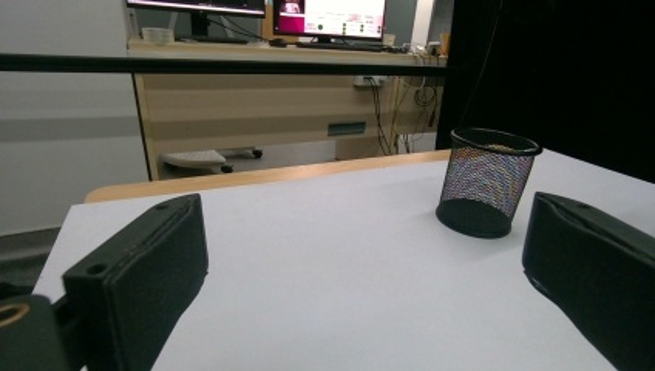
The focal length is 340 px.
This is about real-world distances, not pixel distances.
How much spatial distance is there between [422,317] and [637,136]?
1342 mm

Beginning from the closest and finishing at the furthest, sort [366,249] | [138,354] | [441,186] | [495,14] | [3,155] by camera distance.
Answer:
[138,354], [366,249], [441,186], [3,155], [495,14]

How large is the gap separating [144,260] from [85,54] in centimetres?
138.0

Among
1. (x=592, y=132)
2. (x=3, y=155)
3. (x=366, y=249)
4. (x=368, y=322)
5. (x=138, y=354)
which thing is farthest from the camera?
(x=592, y=132)

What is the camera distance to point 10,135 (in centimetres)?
110.6

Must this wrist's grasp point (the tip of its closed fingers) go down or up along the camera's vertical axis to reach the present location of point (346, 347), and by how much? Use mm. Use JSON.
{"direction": "down", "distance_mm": 98}

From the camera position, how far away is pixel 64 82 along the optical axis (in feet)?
3.645

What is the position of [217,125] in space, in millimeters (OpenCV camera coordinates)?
(-476, -255, 1432)

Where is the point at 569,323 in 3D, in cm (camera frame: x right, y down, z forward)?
(18.0, 10.4, 24.9)

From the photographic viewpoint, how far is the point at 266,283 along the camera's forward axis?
0.270 m

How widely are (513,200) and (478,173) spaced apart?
50 millimetres

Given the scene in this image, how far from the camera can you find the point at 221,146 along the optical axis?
148.2 cm

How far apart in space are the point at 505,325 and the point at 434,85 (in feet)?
5.649

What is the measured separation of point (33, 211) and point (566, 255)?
1.616 m

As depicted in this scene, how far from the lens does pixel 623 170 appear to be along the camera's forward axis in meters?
1.180

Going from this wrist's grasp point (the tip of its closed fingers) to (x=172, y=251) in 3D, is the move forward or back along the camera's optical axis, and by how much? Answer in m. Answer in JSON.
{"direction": "back", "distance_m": 0.040}

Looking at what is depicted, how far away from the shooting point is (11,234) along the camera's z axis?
4.023 ft

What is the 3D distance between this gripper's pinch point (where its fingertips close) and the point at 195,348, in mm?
165

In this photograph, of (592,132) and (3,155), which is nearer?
(3,155)

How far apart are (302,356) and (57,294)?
0.186 m

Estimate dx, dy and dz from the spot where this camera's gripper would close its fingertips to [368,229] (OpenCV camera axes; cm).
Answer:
(3.3, 3.9, 24.3)

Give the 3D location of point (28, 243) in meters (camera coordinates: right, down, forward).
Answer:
(-1.135, 0.219, 1.259)

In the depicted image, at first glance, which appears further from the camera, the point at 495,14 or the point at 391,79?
the point at 391,79

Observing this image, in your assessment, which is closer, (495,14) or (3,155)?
(3,155)

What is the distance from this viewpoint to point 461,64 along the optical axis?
58.71 inches

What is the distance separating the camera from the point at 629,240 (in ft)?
0.216

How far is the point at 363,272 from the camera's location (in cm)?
29.0
